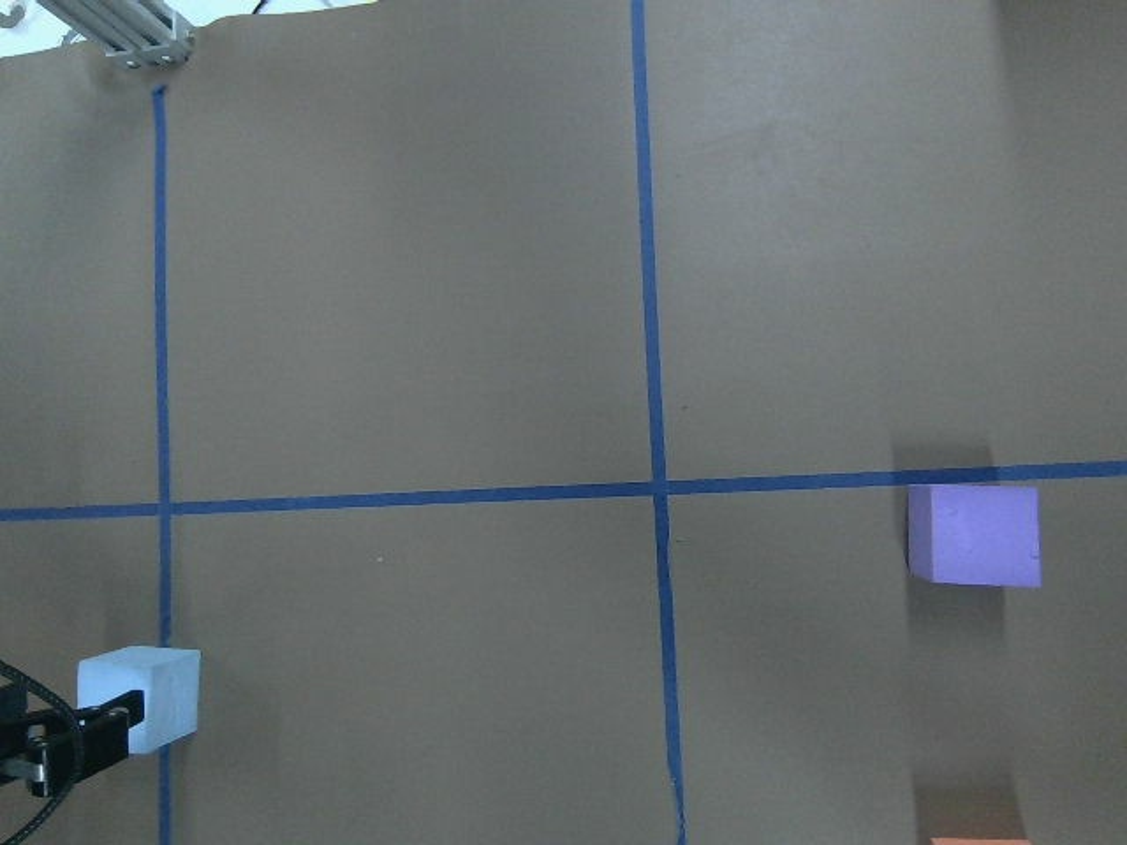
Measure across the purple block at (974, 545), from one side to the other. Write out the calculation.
Real span ≈ 5.8 cm
Edge pixels: (974, 486), (974, 583)
Span in the image = 583 − 486 = 97 px
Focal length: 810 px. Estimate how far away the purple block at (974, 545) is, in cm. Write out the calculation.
Distance from the camera = focal length × real span ÷ span in the image = 810 × 5.8 ÷ 97 = 48.4 cm
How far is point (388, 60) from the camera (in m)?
0.647
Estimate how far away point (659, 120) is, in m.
0.607
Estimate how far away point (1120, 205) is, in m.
0.549
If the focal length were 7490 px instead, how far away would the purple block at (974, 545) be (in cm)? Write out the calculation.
Distance from the camera = focal length × real span ÷ span in the image = 7490 × 5.8 ÷ 97 = 447.9 cm
